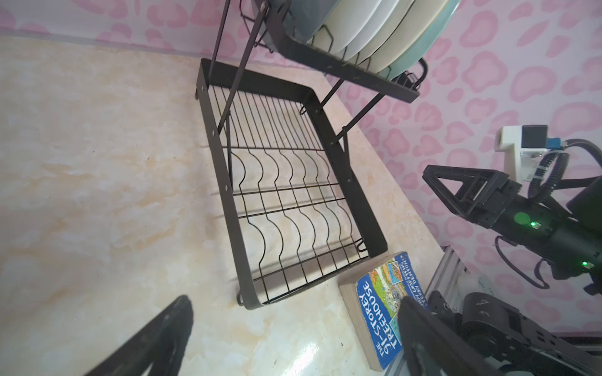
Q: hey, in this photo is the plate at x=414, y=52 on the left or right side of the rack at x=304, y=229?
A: Right.
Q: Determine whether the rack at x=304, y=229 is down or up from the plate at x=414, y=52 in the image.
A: Down.
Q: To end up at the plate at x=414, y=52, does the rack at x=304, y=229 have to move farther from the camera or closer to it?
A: Closer.
